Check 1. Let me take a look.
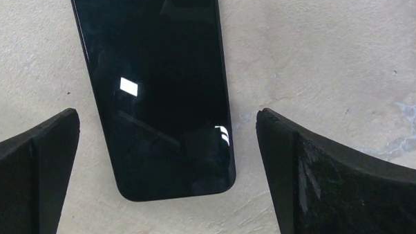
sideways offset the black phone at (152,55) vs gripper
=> left: 0.8 cm
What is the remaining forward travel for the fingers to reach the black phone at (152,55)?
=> about 2.7 cm
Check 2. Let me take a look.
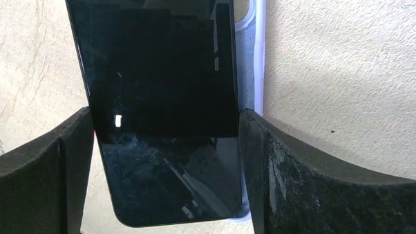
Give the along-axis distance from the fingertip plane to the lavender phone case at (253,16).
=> about 2.4 cm
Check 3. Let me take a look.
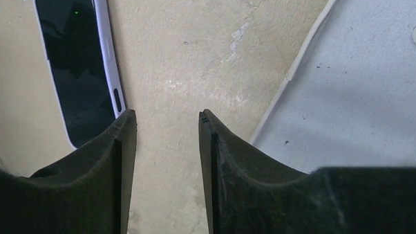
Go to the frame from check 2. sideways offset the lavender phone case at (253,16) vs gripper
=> right: 3.8 cm
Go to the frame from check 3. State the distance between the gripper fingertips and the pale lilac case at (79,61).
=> about 12.2 cm
